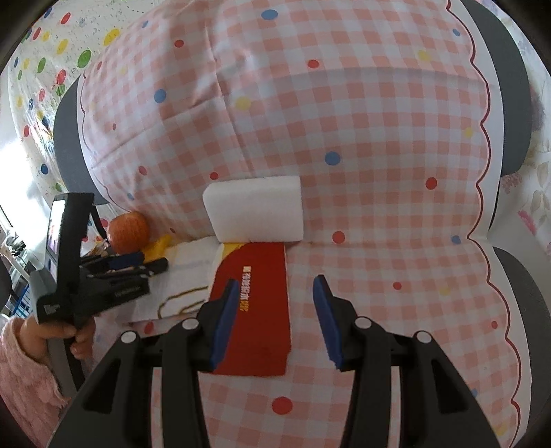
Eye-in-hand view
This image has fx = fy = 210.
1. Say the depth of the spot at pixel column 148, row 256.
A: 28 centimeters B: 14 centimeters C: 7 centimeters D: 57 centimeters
A
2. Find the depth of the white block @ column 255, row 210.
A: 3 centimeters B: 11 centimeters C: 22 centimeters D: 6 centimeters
C
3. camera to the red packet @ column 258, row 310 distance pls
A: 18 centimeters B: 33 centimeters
A
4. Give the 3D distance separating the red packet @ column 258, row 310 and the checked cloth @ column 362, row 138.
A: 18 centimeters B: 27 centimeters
A
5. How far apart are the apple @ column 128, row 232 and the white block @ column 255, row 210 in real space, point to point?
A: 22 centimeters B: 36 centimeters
A
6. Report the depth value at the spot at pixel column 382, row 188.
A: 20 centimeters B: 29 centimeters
A
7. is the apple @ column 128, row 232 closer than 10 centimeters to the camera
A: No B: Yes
A
